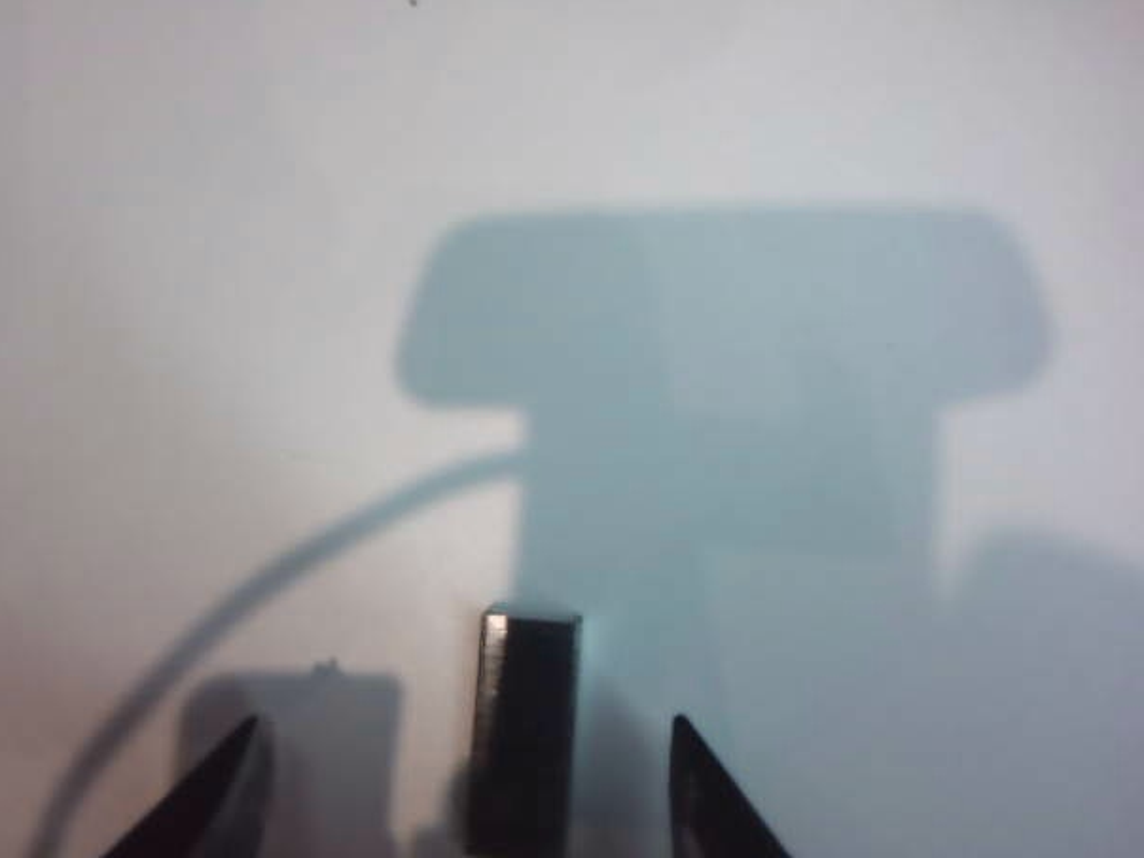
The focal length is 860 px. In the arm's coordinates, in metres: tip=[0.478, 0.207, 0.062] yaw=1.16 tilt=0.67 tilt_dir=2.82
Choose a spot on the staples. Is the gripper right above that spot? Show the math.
Staples: at (525, 715)
Going straight down, the gripper lands at: (486, 706)
Error right in the image ≈ 0.006 m
Error up in the image ≈ -0.001 m
Image right, in the arm's axes = (cos(yaw), sin(yaw)) = (cos(1.16), sin(1.16)) = (0.399, 0.917)
Image up, in the arm's axes = (-sin(yaw), cos(yaw)) = (-0.917, 0.399)
Move = error right × image right + error up × image up = 0.006 × (0.399, 0.917) + (-0.001) × (-0.917, 0.399) = (0.003, 0.005) m
Goal = tip + move = (0.478, 0.207) + (0.003, 0.005) = (0.481, 0.212) m
Distance to move = √(0.003² + 0.005²) = 0.006 m
Lined up (within 0.02 m)? 0.006 < 0.02, so yes
